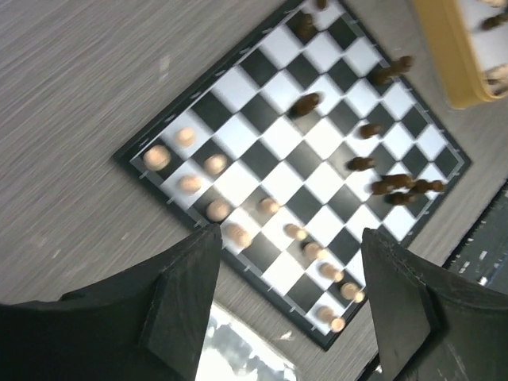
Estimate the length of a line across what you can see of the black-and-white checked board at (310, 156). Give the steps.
True span ≈ 27.1 cm
Edges: (214, 66), (403, 243)
Span in the image = sqrt((403 - 214)^2 + (243 - 66)^2) = 259 px
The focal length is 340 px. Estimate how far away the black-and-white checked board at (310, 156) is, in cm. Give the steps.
Distance = focal length * true span / span in the image = 340 * 27.1 / 259 = 35.6 cm
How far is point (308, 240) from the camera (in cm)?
34.9
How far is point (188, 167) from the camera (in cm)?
31.2
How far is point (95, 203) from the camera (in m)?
0.302
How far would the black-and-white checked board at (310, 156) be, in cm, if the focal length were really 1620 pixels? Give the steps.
Distance = focal length * true span / span in the image = 1620 * 27.1 / 259 = 169.5 cm
